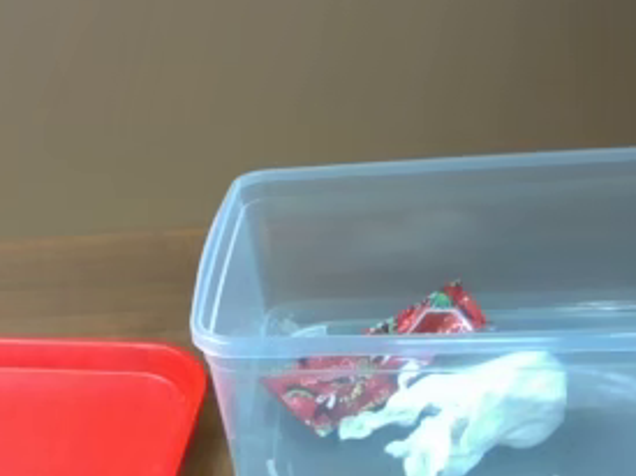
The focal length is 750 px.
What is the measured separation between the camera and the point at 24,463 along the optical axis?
37.1 centimetres

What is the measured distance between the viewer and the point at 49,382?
1.422 feet

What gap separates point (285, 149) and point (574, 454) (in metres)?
0.36

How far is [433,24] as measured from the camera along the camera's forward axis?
0.57 meters

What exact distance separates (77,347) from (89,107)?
0.748 feet

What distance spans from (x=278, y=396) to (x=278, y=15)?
1.158 feet

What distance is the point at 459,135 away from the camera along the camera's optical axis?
604mm

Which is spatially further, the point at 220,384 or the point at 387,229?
the point at 387,229

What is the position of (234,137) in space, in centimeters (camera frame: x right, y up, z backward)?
(-6.8, 8.1, -59.9)

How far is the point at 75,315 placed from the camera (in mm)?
507

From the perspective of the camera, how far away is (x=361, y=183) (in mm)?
423

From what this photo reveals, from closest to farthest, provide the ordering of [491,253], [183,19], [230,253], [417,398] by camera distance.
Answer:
[417,398] → [230,253] → [491,253] → [183,19]

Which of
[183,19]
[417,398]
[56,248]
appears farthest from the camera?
[56,248]

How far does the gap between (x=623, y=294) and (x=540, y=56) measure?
211 mm

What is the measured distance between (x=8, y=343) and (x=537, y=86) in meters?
0.42

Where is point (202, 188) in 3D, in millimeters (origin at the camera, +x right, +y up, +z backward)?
(-97, 41, -618)

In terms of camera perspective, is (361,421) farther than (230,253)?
No

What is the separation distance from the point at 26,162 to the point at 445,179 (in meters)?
0.36

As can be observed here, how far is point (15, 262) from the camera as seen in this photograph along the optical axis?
1.922 feet

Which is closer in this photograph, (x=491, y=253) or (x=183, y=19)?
(x=491, y=253)

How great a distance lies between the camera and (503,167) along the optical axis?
420mm

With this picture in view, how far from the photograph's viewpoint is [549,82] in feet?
1.93

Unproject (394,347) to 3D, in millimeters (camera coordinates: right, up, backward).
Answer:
(27, -40, -277)
